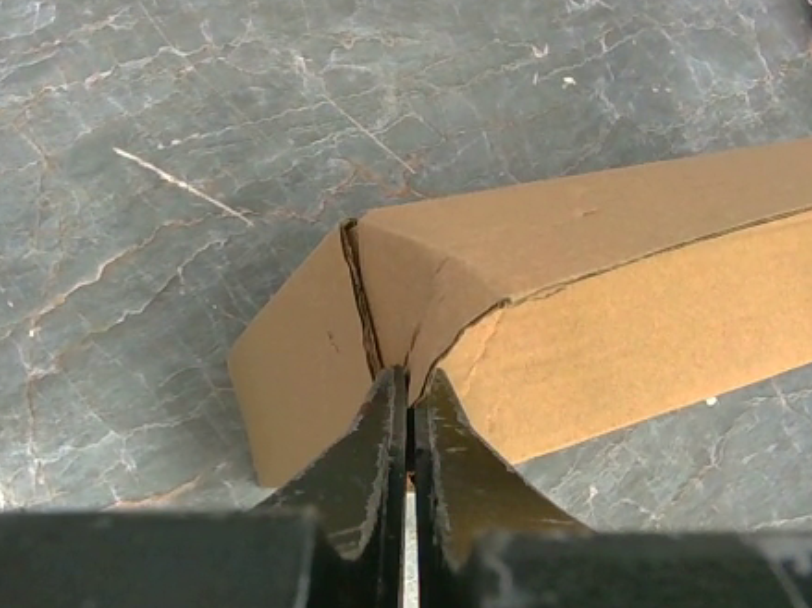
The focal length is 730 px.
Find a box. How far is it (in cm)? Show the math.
Location: (589, 304)
Edge pixels: (604, 173), (645, 419)
Size in the image = sqrt((645 - 604)^2 + (419 - 173)^2) = 249 px
Actual size: about 6.8 cm
Distance from the camera = focal length * actual size / size in the image = 730 * 6.8 / 249 = 19.9 cm
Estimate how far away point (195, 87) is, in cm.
33.8
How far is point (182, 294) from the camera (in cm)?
31.6
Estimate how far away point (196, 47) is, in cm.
34.3
